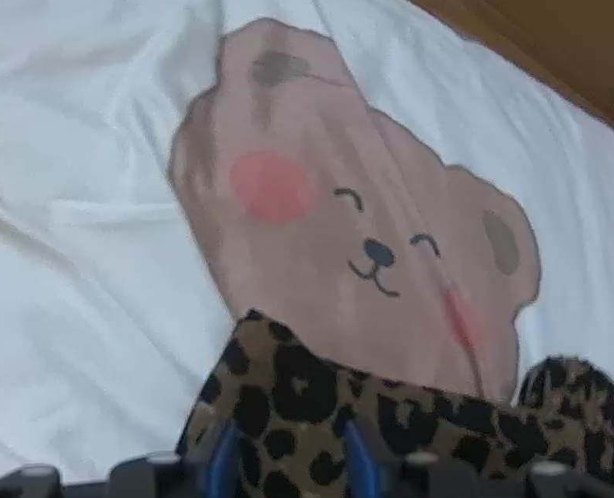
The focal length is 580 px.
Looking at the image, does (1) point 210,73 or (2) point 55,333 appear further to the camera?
(1) point 210,73

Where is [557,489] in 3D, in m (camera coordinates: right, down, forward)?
(0.041, 0.038, 0.081)

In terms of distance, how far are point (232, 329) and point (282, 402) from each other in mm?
38

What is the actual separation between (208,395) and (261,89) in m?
0.155

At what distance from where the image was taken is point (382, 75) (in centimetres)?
31.9

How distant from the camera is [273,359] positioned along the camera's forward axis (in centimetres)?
19.2

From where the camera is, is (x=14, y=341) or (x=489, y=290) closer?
(x=14, y=341)

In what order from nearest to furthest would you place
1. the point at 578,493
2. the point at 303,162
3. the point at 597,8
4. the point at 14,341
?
the point at 578,493, the point at 14,341, the point at 303,162, the point at 597,8

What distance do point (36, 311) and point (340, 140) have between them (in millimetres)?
161

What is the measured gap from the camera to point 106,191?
216mm

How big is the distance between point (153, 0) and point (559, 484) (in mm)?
280

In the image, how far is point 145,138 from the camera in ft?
0.754

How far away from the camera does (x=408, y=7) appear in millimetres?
365

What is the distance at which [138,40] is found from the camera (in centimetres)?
25.6

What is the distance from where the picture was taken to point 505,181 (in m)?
0.324

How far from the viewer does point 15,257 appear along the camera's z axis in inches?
7.57

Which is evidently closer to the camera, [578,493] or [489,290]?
[578,493]

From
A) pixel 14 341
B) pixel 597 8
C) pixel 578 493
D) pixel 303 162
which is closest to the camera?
pixel 578 493

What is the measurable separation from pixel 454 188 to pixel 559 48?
0.237 m

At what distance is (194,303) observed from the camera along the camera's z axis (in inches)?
8.28

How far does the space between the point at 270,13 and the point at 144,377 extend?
210 mm

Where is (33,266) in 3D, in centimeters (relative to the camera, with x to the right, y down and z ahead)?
(-10.0, 0.5, 19.4)

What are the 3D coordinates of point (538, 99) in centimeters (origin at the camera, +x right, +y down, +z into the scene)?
(16.9, -11.2, 38.8)
